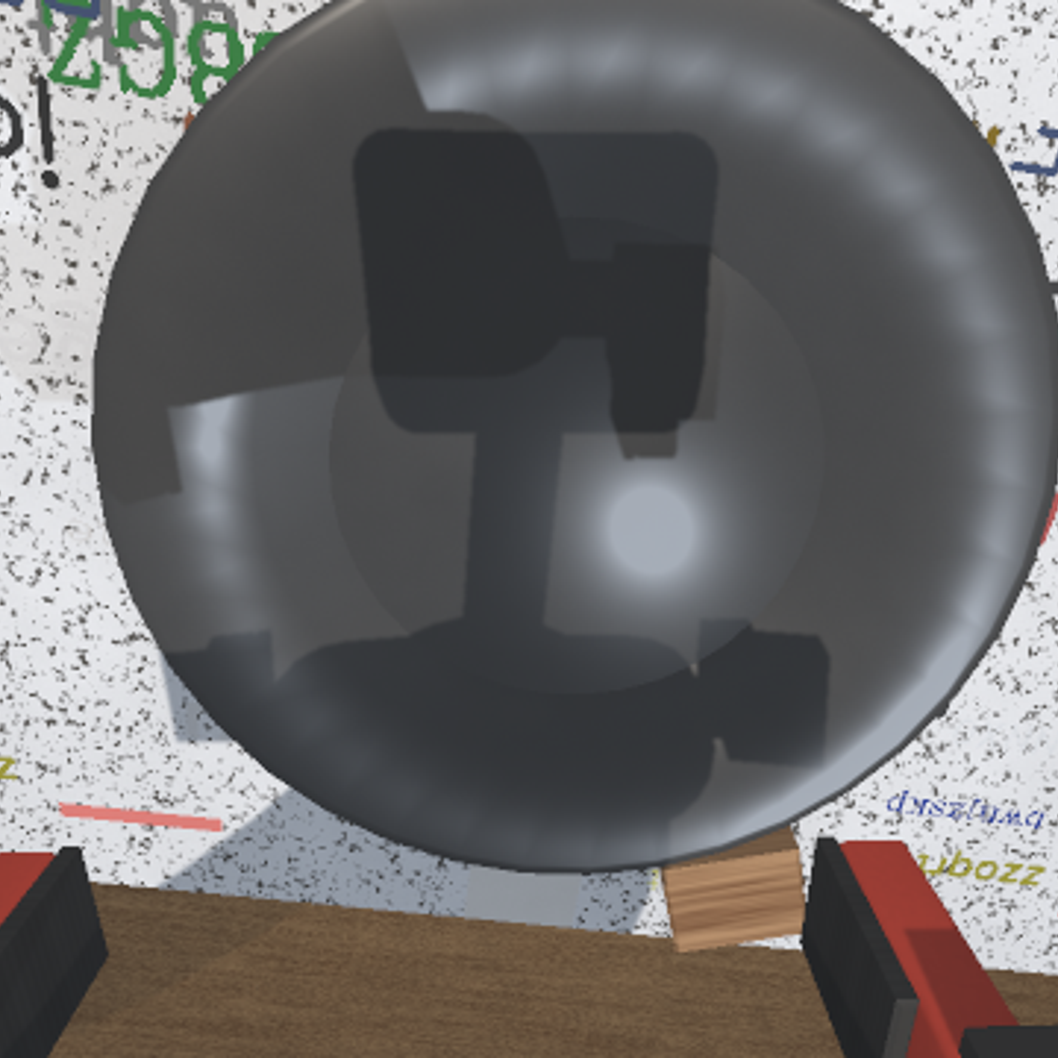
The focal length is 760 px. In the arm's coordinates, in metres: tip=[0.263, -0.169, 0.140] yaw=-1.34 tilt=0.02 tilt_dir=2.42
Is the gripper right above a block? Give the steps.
Block: at (736, 894)
Where the gripper would land: (500, 576)
Gap right in the image ~ 0.065 m
Gap up in the image ~ -0.088 m
Image right, in the arm's axes = (cos(yaw), sin(yaw)) = (cos(-1.34), sin(-1.34)) = (0.229, -0.973)
Image up, in the arm's axes = (-sin(yaw), cos(yaw)) = (0.973, 0.229)
Move = gap right * image right + gap up * image up = 0.065 * (0.229, -0.973) + (-0.088) * (0.973, 0.229) = (-0.071, -0.083) m
New position = tip + move = (0.263, -0.169) + (-0.071, -0.083) = (0.192, -0.252) m
Distance to move = sqrt((-0.071)**2 + (-0.083)**2) = 0.109 m
Lined up (within 0.02 m)? 0.109 >= 0.02, so no
